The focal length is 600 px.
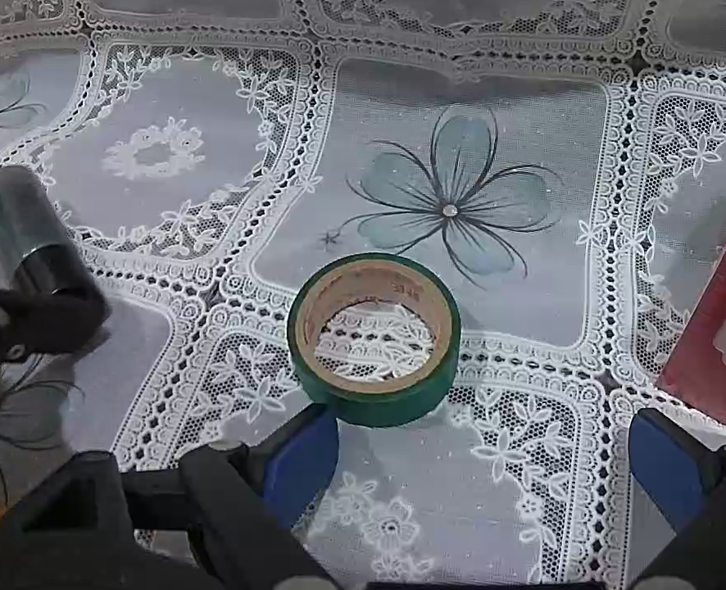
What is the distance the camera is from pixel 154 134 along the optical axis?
9.82 inches

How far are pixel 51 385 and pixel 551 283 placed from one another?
165 mm

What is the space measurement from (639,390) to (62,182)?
0.752 ft

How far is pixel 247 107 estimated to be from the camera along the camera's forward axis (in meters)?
0.250

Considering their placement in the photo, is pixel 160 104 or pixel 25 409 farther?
pixel 160 104

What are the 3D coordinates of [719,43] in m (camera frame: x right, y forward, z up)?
(0.119, 0.172, 0.087)

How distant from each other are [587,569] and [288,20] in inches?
8.38

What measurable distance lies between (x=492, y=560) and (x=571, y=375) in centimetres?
6.2

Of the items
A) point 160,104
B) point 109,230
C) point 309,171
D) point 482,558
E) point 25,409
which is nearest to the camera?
point 482,558

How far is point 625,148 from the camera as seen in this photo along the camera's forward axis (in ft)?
0.669

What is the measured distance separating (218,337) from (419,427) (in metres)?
0.067

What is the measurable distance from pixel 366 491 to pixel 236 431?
3.9cm

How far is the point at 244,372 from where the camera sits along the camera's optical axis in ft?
0.580

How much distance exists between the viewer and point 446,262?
20.3 centimetres

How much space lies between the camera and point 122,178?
9.19 inches

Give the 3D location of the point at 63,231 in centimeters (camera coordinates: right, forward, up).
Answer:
(-10.3, 19.0, 2.0)

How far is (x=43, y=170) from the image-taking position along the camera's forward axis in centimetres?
23.4

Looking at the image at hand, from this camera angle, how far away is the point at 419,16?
0.197 metres

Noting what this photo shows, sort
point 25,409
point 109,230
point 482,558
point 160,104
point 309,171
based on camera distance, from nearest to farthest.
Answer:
point 482,558, point 25,409, point 109,230, point 309,171, point 160,104

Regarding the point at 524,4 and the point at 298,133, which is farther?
the point at 298,133

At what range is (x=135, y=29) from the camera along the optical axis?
252 mm

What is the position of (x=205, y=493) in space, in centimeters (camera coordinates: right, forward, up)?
(-2.3, 8.2, -2.8)

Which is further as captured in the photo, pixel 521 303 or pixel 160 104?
pixel 160 104
